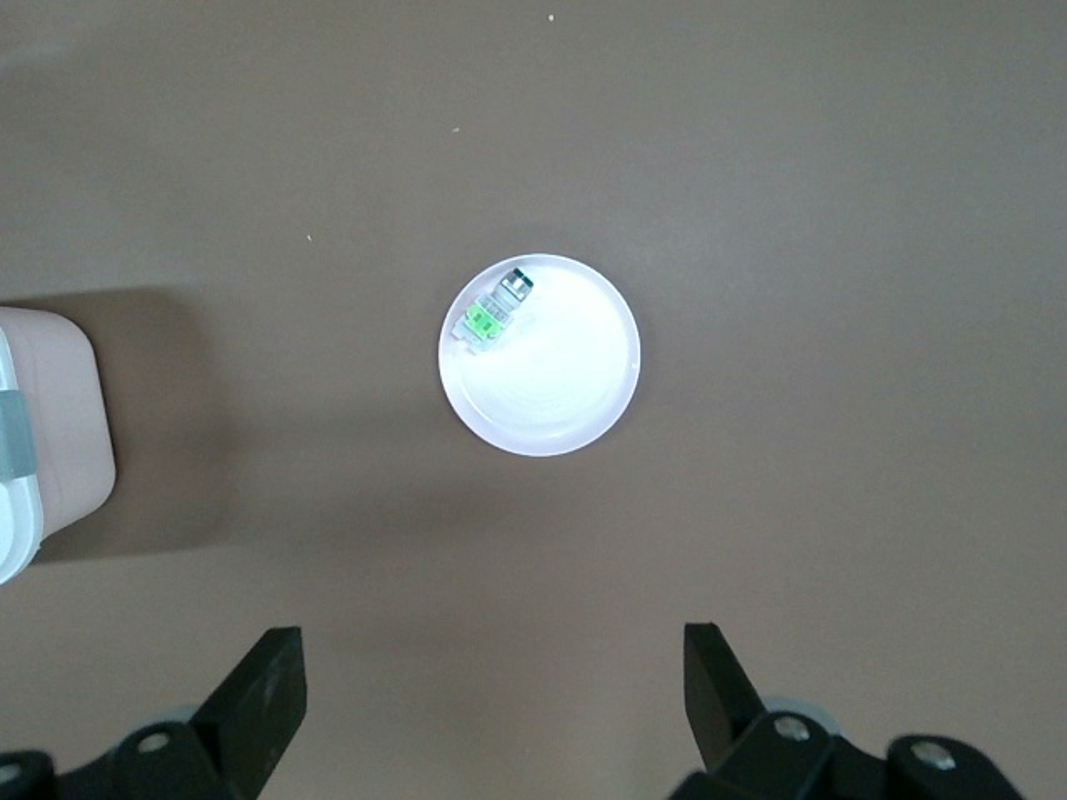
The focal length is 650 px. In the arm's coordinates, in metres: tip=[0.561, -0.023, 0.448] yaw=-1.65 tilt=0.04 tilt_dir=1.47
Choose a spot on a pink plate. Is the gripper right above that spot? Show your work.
Pink plate: pixel (561, 390)
Going straight down, the gripper lands at: (540, 411)
Gap right in the picture ≈ 0.020 m
Gap up in the picture ≈ 0.020 m
Picture right, in the arm's axes = (cos(yaw), sin(yaw)) = (cos(-1.65), sin(-1.65)) = (-0.079, -0.997)
Picture up, in the arm's axes = (-sin(yaw), cos(yaw)) = (0.997, -0.079)
Move = gap right * picture right + gap up * picture up = 0.020 * (-0.079, -0.997) + 0.020 * (0.997, -0.079) = (0.018, -0.022) m
New position = tip + move = (0.561, -0.023) + (0.018, -0.022) = (0.579, -0.045) m
Distance to move = sqrt(0.018^2 + (-0.022)^2) = 0.028 m
Lined up (within 0.02 m)? 0.028 >= 0.02, so no
